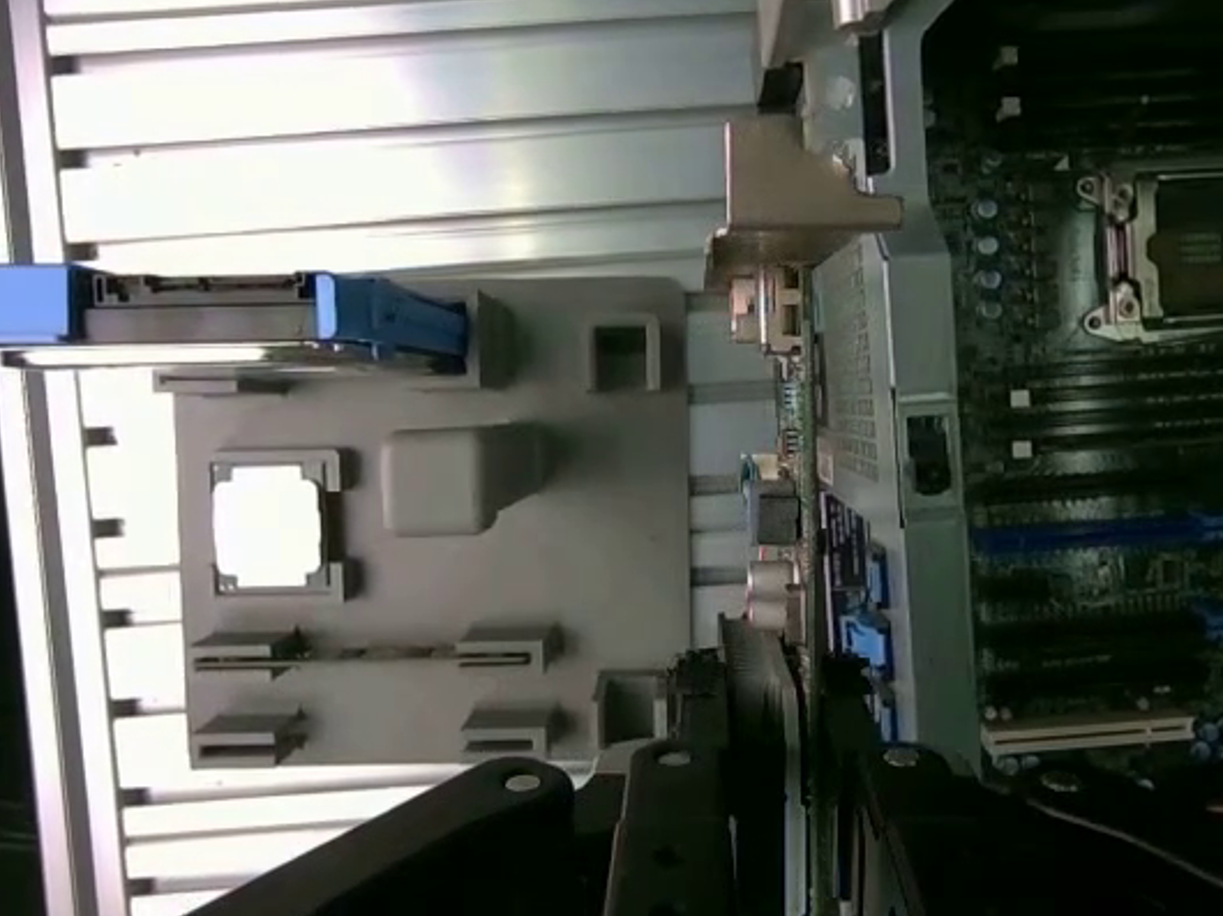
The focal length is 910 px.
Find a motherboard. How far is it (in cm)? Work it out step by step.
Location: (1201, 222)
Edges: (1194, 28), (1194, 762)
Size in the image = 762 - 28 = 734 px
True size: about 30.1 cm
Depth = focal length * true size / size in the image = 910 * 30.1 / 734 = 37.3 cm
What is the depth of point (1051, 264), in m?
0.368
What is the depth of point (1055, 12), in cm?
35.5
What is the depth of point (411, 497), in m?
0.246
